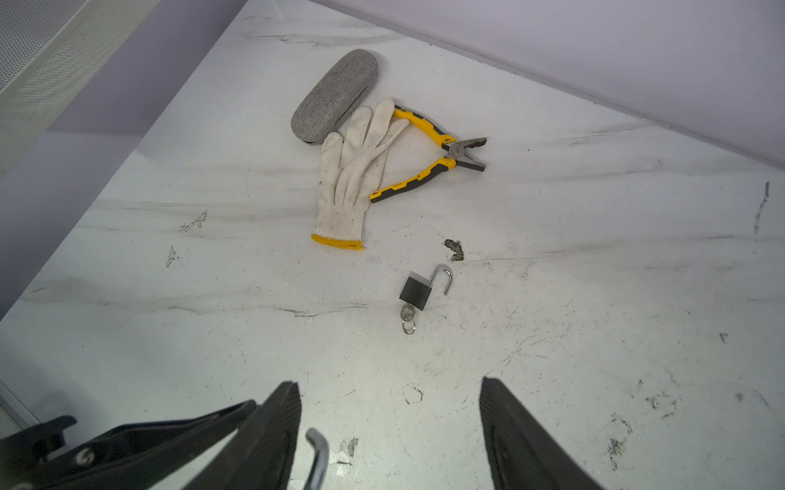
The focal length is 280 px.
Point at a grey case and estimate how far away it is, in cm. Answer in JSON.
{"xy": [342, 89], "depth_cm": 39.2}
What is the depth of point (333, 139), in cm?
40.2
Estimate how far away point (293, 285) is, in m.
0.363
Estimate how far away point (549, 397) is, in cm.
30.4
